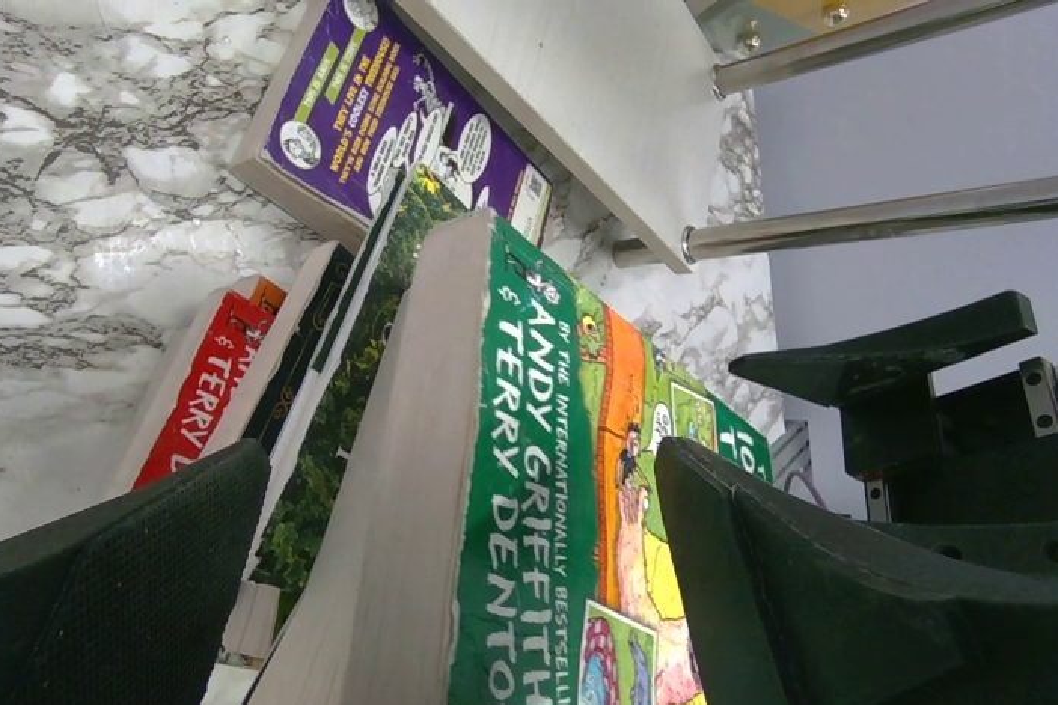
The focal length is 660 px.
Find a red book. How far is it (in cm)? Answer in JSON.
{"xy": [243, 320], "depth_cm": 25.4}
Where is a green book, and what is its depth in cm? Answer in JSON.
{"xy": [496, 610], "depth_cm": 13.0}
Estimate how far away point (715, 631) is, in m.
0.114
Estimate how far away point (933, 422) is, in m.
0.304
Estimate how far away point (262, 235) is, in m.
0.326
